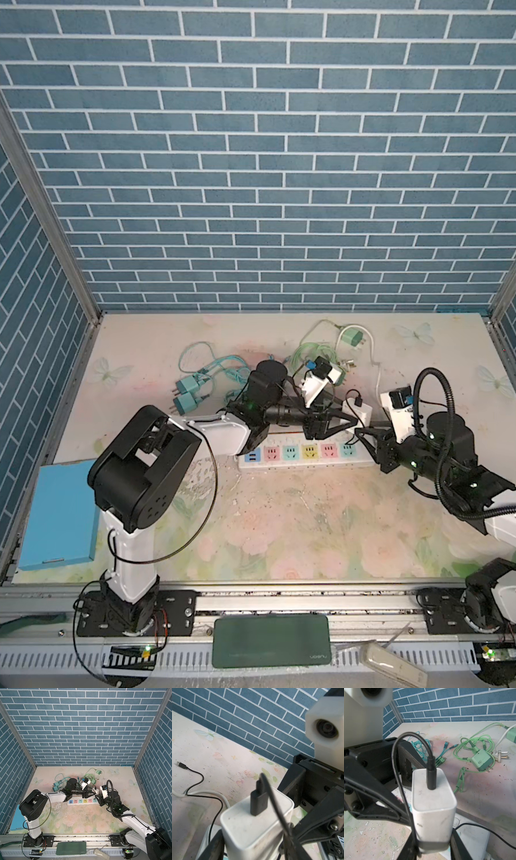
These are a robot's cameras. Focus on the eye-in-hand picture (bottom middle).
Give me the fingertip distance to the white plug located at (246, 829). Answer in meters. Estimated at 0.025 meters.
